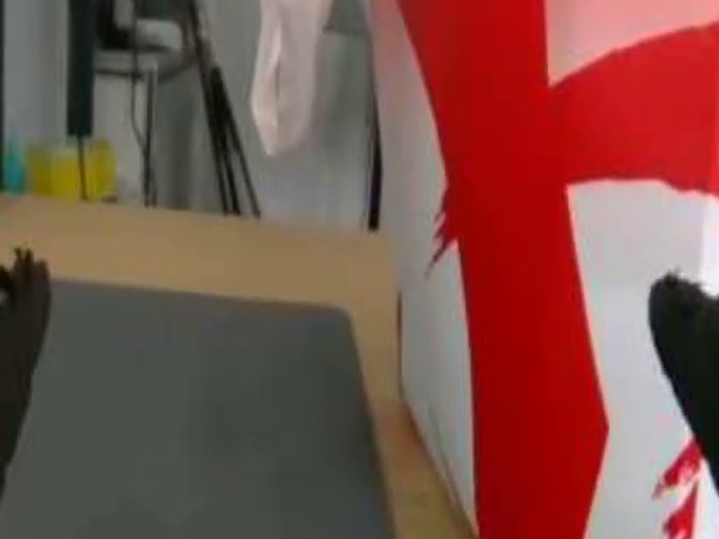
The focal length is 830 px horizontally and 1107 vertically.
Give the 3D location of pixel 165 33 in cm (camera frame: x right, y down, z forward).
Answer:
(-54.1, -48.6, 224.7)

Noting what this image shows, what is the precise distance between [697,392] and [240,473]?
0.28m

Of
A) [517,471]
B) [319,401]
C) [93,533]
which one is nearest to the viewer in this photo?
[517,471]

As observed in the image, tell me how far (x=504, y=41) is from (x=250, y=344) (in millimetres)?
317

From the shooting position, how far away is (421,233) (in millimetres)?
286

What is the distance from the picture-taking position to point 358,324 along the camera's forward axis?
0.58 meters

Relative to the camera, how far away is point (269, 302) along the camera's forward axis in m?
0.60

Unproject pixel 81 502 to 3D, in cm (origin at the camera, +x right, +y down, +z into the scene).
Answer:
(-11.8, 7.3, 33.5)

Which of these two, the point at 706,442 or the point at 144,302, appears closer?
the point at 706,442

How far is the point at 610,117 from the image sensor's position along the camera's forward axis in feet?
0.69

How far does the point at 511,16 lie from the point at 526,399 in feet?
0.26

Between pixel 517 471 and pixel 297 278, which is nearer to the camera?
pixel 517 471

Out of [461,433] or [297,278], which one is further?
[297,278]

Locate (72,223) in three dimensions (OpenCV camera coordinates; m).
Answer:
(-0.265, -0.032, 0.738)

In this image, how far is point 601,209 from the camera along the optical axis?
0.21 m

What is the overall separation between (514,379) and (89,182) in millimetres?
927

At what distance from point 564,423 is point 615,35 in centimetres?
7.7

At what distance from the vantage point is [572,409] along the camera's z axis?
226 millimetres

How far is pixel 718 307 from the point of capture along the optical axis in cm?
11.8

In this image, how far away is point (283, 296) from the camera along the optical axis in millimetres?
616

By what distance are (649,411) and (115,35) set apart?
6.364 feet

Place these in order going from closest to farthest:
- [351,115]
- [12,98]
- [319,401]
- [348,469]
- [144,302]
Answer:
[348,469], [319,401], [144,302], [12,98], [351,115]

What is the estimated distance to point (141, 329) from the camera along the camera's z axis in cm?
51.9
